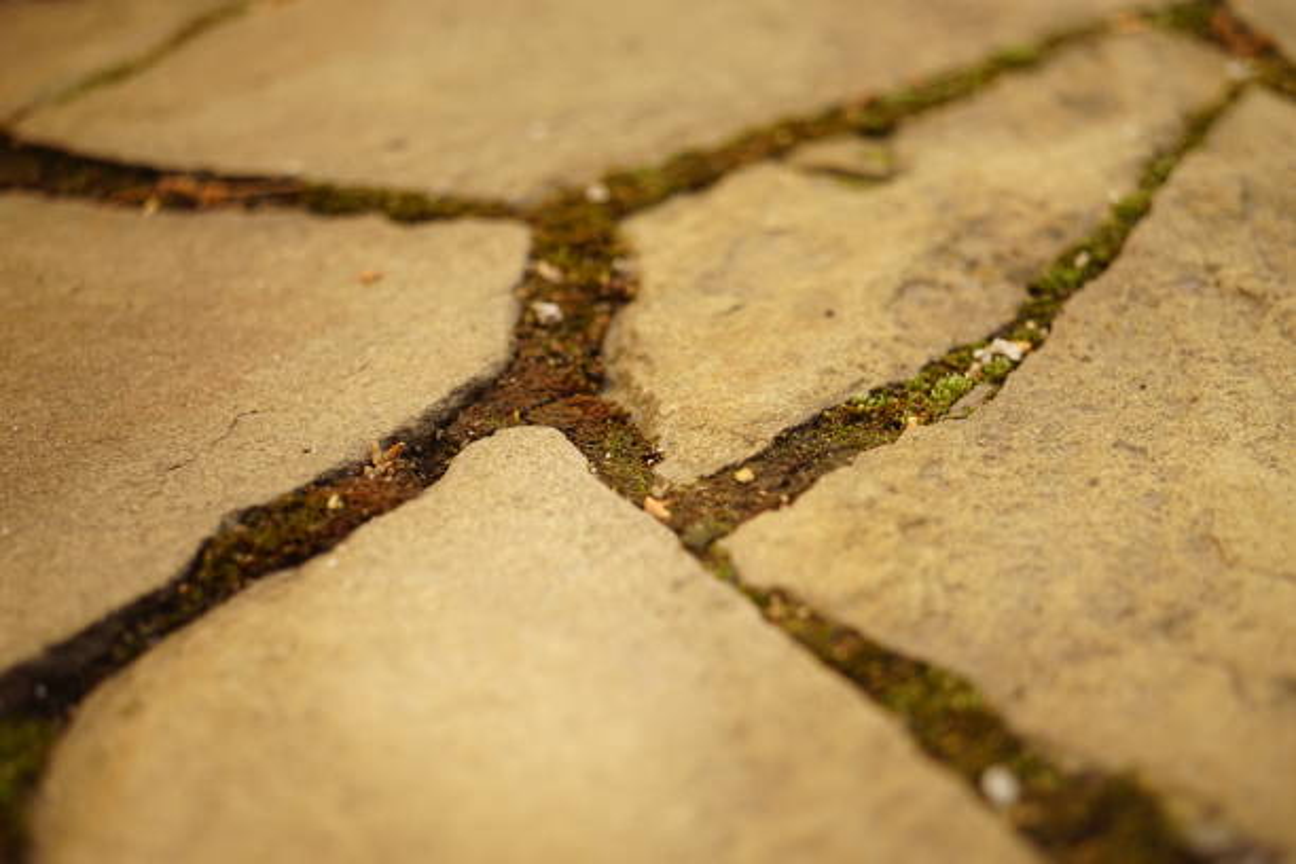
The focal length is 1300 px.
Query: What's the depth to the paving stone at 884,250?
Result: approximately 18.4 inches
